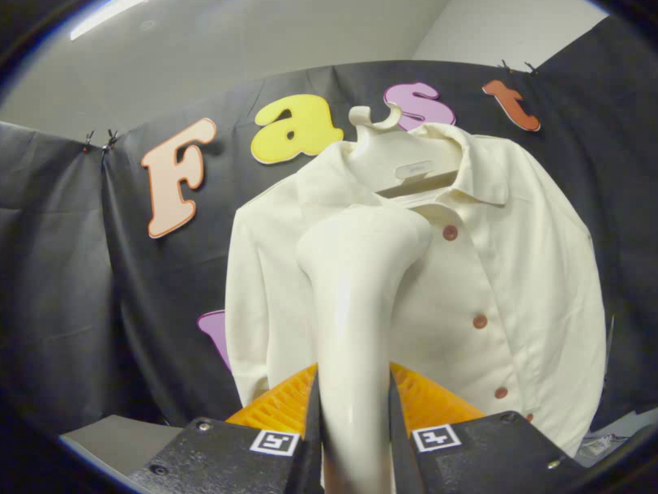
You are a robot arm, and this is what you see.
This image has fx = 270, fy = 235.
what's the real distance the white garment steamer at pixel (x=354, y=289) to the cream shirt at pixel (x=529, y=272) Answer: Around 8.1 inches.
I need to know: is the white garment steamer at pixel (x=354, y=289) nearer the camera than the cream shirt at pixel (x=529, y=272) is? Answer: Yes.
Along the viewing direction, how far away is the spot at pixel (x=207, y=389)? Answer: Around 20.6 inches.
